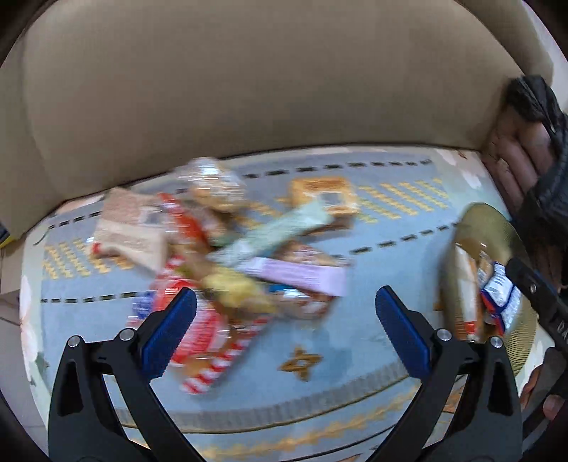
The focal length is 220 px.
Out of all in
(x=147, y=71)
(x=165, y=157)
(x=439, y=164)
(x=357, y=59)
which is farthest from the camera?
(x=439, y=164)

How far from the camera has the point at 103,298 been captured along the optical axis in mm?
196

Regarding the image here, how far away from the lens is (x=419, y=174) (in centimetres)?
31.7

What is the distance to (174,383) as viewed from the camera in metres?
0.167

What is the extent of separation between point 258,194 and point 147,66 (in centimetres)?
20.9

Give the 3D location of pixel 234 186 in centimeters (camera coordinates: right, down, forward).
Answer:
(-4.4, -3.9, 19.1)

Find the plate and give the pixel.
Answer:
(486, 227)

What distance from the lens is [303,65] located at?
0.193 meters

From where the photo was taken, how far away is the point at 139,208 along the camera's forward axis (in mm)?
216

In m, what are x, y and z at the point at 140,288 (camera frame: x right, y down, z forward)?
(-0.167, 0.069, 0.211)

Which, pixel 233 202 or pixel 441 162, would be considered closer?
pixel 233 202

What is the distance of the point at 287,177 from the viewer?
0.935 feet

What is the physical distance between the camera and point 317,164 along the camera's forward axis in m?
0.298

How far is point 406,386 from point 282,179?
308 mm

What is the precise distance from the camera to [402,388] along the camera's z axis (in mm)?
175

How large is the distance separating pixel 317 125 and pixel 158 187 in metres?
0.234

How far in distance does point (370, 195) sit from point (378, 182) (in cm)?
3.0

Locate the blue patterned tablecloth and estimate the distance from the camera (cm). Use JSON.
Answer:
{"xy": [355, 330], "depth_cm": 21.1}

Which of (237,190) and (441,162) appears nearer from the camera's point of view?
(237,190)
